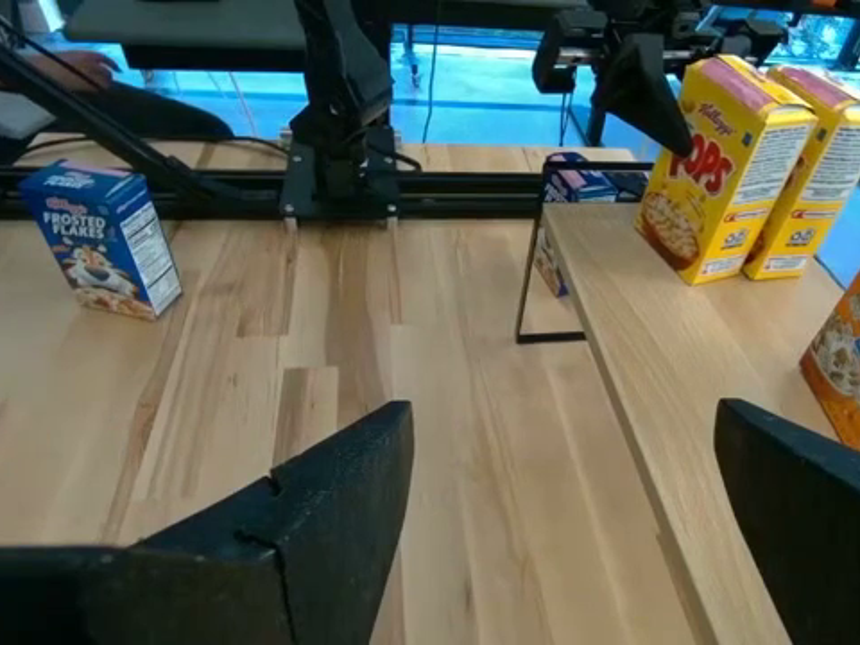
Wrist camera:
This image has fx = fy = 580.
Query: In the direction the gripper is pointing, would moving 20 centimeters leave the fingertips short of the yellow box near column 713, row 187?
1. Yes
2. No
Result: 1.
Query: what side of the yellow box near column 713, row 187 is the gripper on, horizontally speaking, in this image?
1. right
2. left
Result: 2.
